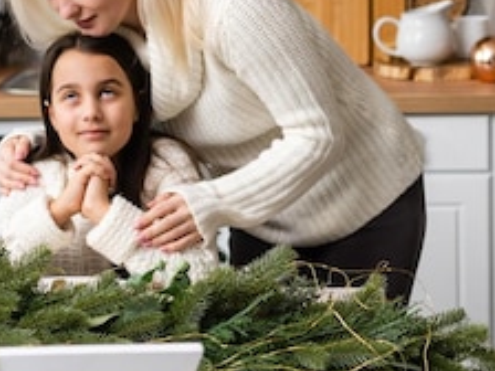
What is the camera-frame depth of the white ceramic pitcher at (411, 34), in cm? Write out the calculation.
Opposite edges: (371, 33), (455, 33)
True size across the line of sight ~ 20.6 cm
Apparent size = 455 - 371 = 84 px
Focal length ~ 1590 px
Distance = focal length * true size / apparent size = 1590 * 20.6 / 84 = 389.9 cm
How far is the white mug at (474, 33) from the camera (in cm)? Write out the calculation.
Opposite edges: (468, 14), (468, 57)
True size across the line of sight ~ 11.2 cm
Apparent size = 57 - 14 = 43 px
Distance = focal length * true size / apparent size = 1590 * 11.2 / 43 = 414.1 cm
